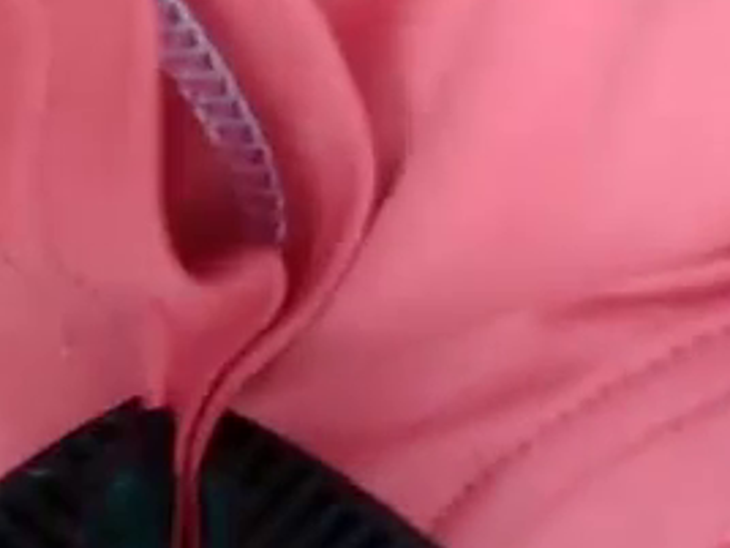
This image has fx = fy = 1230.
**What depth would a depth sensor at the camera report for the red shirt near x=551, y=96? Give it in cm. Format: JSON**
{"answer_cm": 12.1}

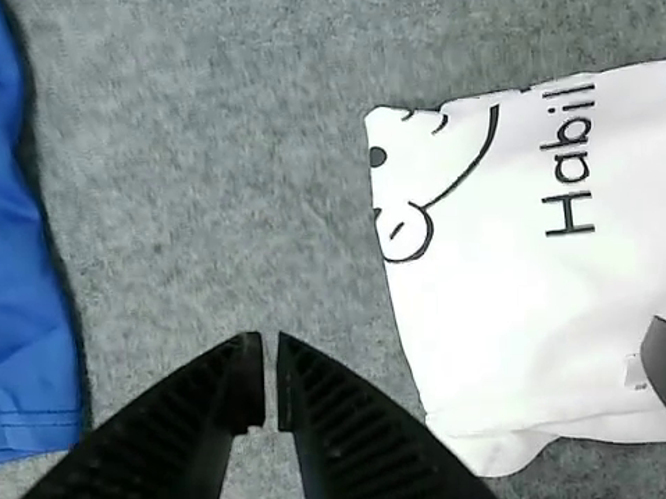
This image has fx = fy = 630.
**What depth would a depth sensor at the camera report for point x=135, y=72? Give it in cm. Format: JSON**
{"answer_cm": 29.2}

